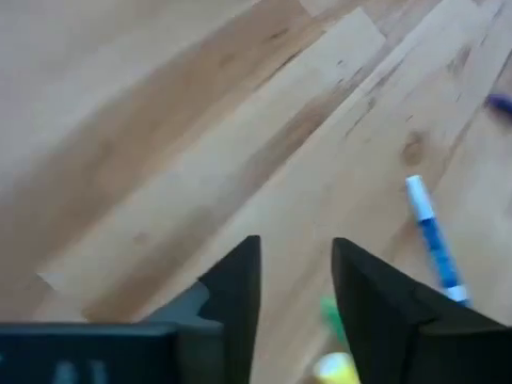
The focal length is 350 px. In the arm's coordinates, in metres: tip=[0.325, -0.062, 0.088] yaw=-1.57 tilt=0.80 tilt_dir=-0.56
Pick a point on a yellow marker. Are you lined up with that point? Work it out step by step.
Yellow marker: at (334, 368)
Spot straight below the gripper: (215, 275)
Offset right in the picture ≈ 0.061 m
Offset up in the picture ≈ -0.047 m
Picture right, in the arm's axes = (cos(yaw), sin(yaw)) = (cos(-1.57), sin(-1.57)) = (0.001, -1.000)
Picture up, in the arm's axes = (-sin(yaw), cos(yaw)) = (1.000, 0.001)
Move = offset right * picture right + offset up * picture up = 0.061 * (0.001, -1.000) + (-0.047) * (1.000, 0.001) = (-0.047, -0.061) m
Target = tip + move = (0.325, -0.062) + (-0.047, -0.061) = (0.278, -0.123) m
Distance to move = sqrt((-0.047)^2 + (-0.061)^2) = 0.077 m
Lined up (within 0.02 m)? 0.077 >= 0.02, so no
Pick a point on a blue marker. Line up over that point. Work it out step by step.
Blue marker: at (450, 278)
Spot straight below the gripper: (215, 275)
Offset right in the picture ≈ 0.161 m
Offset up in the picture ≈ 0.002 m
Picture right, in the arm's axes = (cos(yaw), sin(yaw)) = (cos(-1.57), sin(-1.57)) = (0.001, -1.000)
Picture up, in the arm's axes = (-sin(yaw), cos(yaw)) = (1.000, 0.001)
Move = offset right * picture right + offset up * picture up = 0.161 * (0.001, -1.000) + 0.002 * (1.000, 0.001) = (0.002, -0.161) m
Target = tip + move = (0.325, -0.062) + (0.002, -0.161) = (0.327, -0.223) m
Distance to move = sqrt(0.002^2 + (-0.161)^2) = 0.161 m
Lined up already (within 0.02 m)? 0.161 >= 0.02, so no
